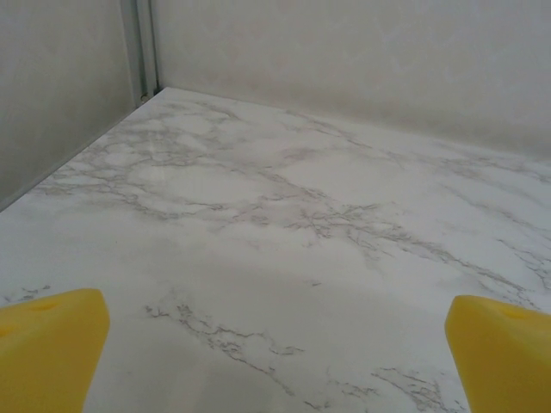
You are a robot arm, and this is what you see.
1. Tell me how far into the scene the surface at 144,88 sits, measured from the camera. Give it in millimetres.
roughly 483 mm
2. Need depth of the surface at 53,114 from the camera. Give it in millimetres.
roughly 349 mm
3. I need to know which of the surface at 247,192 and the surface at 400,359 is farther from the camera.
the surface at 247,192
